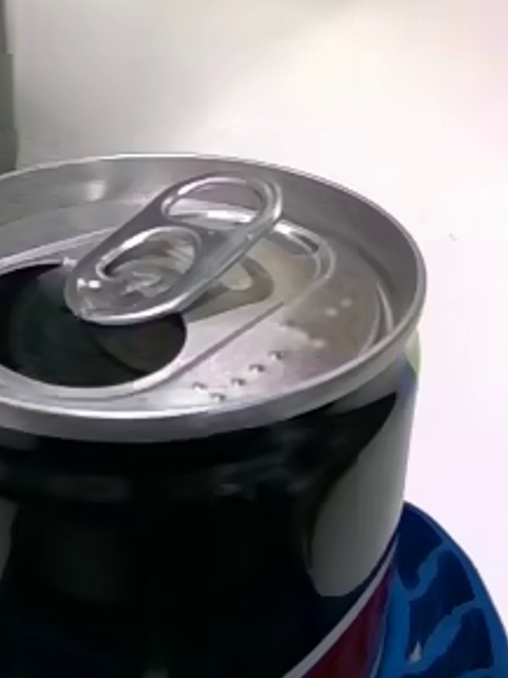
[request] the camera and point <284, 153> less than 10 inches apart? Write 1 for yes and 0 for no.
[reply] 0
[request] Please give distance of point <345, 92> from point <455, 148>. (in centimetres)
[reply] 4.7 centimetres
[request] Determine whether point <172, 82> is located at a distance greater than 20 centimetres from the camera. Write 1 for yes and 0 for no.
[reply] 1
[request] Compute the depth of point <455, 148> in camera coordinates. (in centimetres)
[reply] 33.1 centimetres
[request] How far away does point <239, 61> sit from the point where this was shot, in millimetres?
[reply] 352 millimetres
